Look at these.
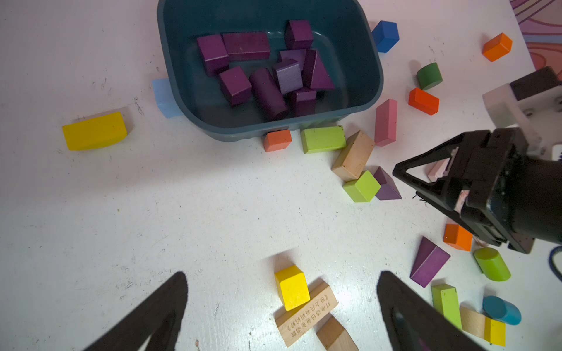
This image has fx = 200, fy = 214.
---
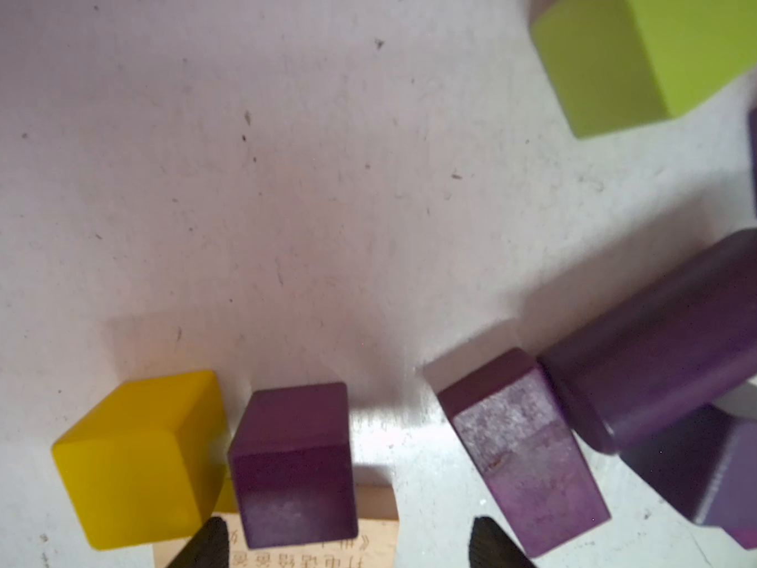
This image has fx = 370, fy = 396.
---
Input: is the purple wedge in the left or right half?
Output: Right
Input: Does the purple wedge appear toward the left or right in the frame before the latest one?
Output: Right
